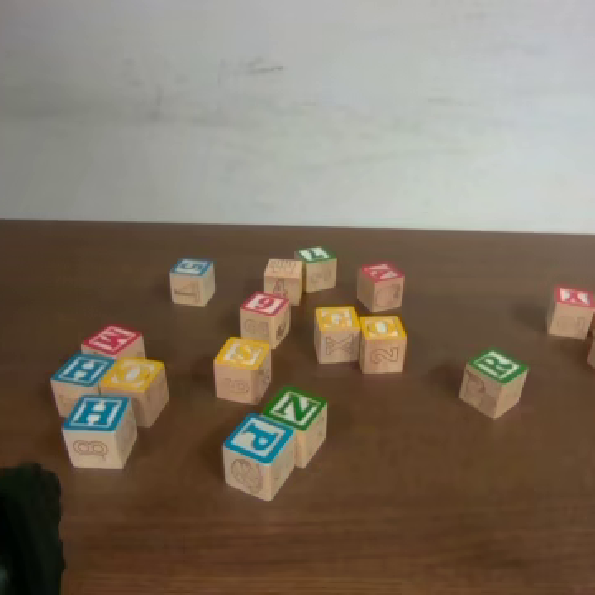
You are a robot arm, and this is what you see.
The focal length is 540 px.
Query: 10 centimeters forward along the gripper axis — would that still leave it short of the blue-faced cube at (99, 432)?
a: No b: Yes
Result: b: Yes
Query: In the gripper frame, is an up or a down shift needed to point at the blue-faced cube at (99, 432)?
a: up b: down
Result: b: down
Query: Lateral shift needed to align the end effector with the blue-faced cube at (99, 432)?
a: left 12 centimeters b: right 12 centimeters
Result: a: left 12 centimeters
